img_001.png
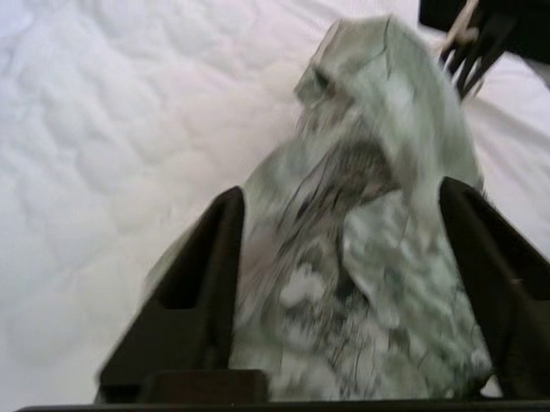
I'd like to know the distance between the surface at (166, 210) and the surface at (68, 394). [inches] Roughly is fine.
Around 8 inches.
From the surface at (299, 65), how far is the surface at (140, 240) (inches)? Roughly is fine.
The distance is about 12 inches.
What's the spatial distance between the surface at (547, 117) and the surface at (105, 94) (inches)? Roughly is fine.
Straight line: 25 inches.
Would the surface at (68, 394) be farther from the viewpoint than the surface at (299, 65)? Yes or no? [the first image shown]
No
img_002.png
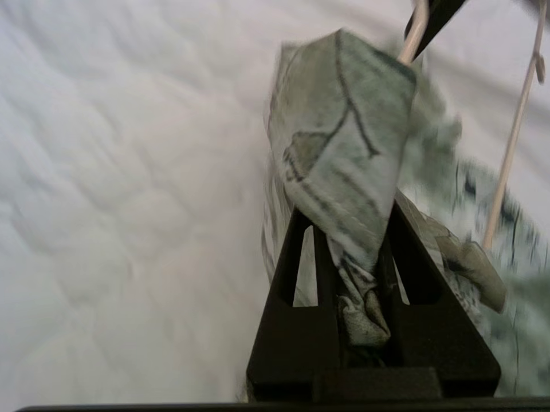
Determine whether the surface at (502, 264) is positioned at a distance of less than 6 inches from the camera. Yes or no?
No
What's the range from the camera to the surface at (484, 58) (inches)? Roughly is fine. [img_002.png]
18 inches from the camera.
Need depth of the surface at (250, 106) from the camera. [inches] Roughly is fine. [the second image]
It's about 16 inches away.
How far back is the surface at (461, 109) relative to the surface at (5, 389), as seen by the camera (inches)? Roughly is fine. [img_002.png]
6 inches more distance.
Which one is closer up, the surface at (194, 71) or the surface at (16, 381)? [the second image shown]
Pretty sure it's the surface at (16, 381).
